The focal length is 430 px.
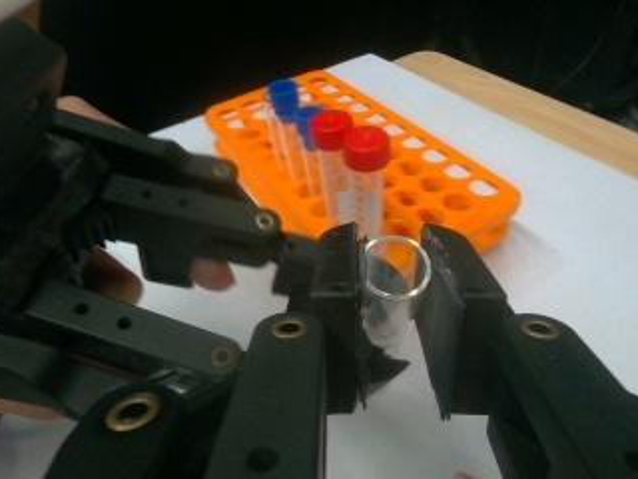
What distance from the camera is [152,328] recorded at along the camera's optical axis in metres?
0.11

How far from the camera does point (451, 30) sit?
1.41m

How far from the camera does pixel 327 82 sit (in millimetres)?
390

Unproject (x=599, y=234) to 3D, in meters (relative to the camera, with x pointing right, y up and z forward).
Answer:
(0.193, 0.003, 0.285)

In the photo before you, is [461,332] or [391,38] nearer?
[461,332]

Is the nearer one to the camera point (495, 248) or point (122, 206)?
point (122, 206)

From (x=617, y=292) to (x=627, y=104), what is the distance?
158.3 centimetres

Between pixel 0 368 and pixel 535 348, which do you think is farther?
pixel 0 368

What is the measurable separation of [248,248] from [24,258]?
0.06 meters

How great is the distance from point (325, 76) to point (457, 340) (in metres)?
0.37

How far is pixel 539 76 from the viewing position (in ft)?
4.41

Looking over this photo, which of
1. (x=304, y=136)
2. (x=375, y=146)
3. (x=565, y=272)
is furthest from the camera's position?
(x=565, y=272)

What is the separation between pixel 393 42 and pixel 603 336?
138.5 centimetres

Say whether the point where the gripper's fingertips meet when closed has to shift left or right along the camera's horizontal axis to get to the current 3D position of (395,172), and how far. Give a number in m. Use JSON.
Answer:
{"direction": "right", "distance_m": 0.035}

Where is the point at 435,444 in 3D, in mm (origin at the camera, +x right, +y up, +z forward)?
(57, -99, 206)

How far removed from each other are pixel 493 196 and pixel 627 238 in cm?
11.0

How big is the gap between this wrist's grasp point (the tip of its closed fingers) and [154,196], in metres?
0.07

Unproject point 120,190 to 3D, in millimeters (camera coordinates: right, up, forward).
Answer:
(-57, 14, 129)

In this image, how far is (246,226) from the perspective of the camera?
0.13 metres

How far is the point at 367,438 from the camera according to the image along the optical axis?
212 millimetres

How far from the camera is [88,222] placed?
0.13m

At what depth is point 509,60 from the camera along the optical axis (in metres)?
1.36

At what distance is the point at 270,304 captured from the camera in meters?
0.28

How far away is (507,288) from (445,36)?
1.40 metres

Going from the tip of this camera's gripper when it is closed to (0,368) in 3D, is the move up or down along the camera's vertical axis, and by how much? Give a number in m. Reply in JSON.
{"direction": "down", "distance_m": 0.020}

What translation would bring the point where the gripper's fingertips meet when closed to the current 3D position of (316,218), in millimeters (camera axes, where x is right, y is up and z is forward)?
(-17, 19, 148)

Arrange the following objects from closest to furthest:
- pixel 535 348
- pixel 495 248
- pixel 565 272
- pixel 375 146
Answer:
pixel 535 348 < pixel 375 146 < pixel 565 272 < pixel 495 248
